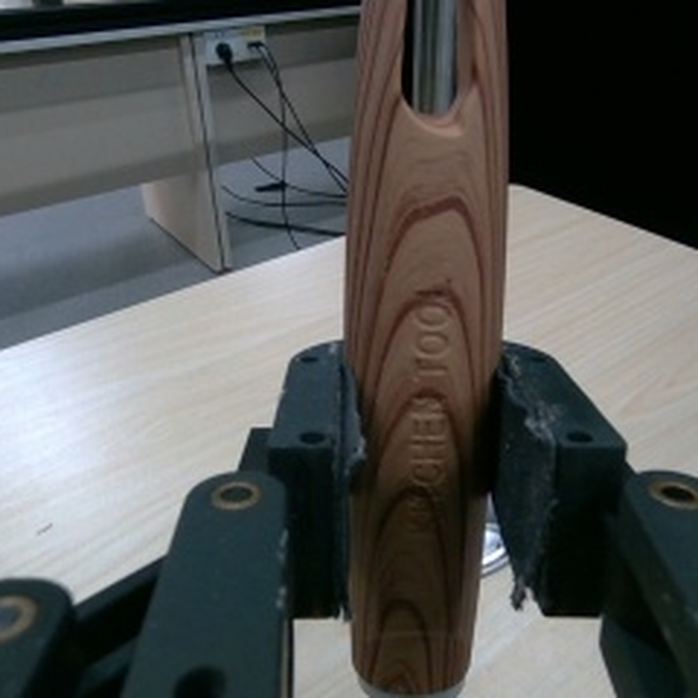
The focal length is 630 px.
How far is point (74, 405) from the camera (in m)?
0.446
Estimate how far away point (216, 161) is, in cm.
180.6
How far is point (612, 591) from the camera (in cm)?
7.4
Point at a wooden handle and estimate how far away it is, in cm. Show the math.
Pixel: (428, 161)
Edge pixels: (346, 344), (497, 349)
Size in the image = √((497 − 346)² + (349 − 344)²) = 151 px
True size ≈ 2.2 cm
Distance = focal length × true size / size in the image = 630 × 2.2 / 151 = 9.2 cm
